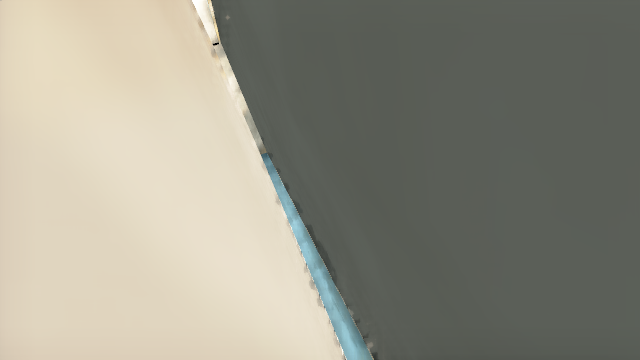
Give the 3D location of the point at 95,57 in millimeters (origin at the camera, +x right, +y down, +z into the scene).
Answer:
(-31, -17, 33)

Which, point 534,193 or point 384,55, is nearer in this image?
point 534,193

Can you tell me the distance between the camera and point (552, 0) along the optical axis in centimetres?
6.3

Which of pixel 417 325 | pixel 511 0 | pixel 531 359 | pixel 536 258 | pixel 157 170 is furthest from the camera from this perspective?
pixel 417 325

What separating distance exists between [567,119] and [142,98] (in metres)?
0.108

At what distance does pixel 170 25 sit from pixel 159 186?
0.121 meters

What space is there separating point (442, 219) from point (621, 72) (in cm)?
10.4

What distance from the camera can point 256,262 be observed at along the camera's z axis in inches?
3.13

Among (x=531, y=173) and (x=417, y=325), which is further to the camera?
(x=417, y=325)

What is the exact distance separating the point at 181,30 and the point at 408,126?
15.6 centimetres

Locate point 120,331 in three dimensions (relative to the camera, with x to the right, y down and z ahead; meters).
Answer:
(-0.016, 0.012, 0.019)

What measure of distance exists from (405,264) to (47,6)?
0.847 ft

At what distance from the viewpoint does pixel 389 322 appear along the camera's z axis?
411 millimetres

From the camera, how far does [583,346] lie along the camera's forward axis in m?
0.095

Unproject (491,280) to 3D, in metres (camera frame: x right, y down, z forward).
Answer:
(0.092, 0.054, 0.129)

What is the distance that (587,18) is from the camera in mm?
59

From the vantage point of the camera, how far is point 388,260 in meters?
0.280

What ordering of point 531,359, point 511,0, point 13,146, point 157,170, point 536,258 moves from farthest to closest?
point 531,359 > point 536,258 > point 511,0 > point 157,170 > point 13,146

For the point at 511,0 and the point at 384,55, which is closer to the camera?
the point at 511,0

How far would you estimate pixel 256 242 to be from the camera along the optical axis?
96 mm

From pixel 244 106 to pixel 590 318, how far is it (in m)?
3.612

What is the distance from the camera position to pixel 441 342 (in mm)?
230

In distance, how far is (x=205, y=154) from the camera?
0.074 meters
